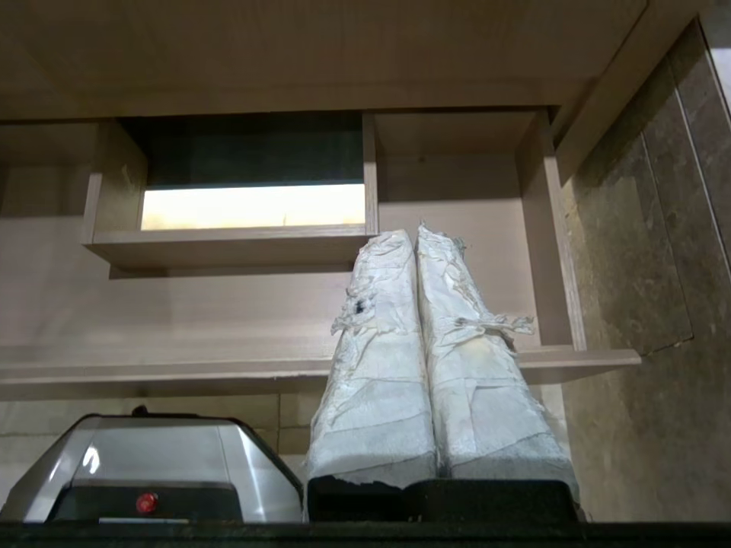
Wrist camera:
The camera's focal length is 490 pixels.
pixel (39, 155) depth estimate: 81.7 centimetres.
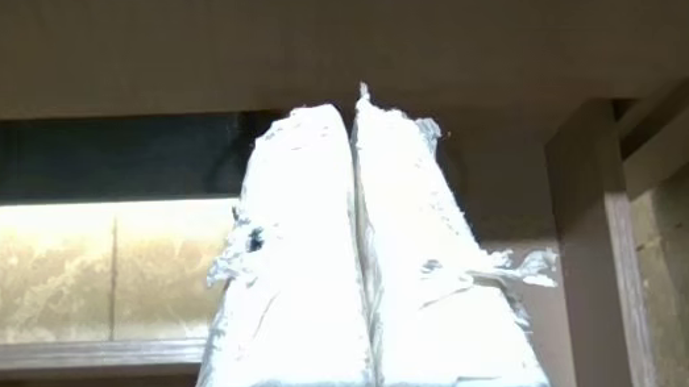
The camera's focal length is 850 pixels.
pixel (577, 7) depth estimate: 47.5 centimetres.
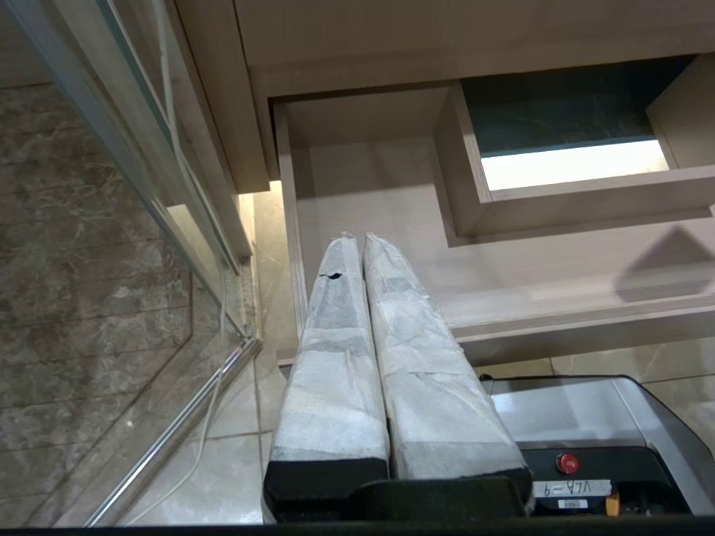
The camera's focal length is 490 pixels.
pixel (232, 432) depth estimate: 87.6 centimetres.
